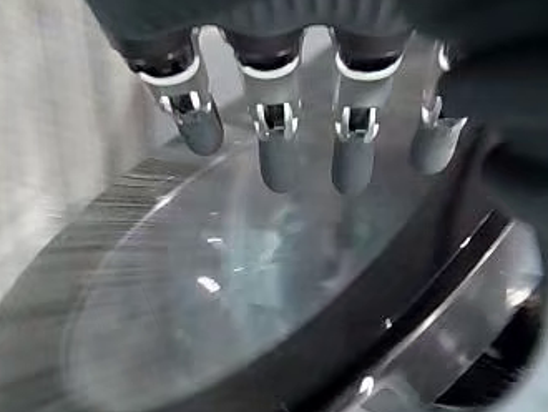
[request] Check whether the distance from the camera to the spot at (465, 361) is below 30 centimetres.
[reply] yes
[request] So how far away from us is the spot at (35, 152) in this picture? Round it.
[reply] I'd say 68 centimetres.
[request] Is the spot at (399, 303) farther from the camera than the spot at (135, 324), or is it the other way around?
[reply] Farther: the spot at (135, 324)
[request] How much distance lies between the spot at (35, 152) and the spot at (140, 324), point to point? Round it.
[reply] Somewhere around 43 centimetres.
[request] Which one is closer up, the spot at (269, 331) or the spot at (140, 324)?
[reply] The spot at (269, 331) is in front.
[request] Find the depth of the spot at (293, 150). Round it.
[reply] Approximately 18 centimetres.
